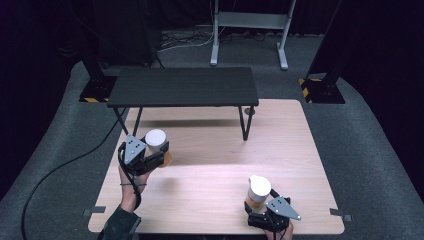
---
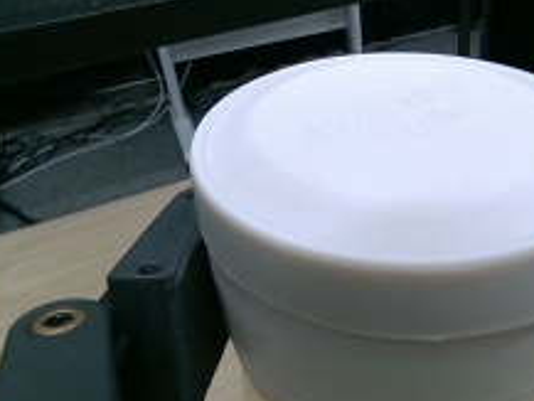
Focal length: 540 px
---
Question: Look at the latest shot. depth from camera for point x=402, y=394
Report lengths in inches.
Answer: 2.5 inches

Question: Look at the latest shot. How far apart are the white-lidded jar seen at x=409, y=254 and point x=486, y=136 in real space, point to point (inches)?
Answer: 1.0 inches

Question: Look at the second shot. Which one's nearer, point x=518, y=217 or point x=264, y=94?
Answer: point x=518, y=217

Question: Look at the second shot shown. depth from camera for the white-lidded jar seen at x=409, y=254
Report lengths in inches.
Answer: 2.2 inches

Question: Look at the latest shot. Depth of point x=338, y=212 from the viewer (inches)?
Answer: 2.4 inches

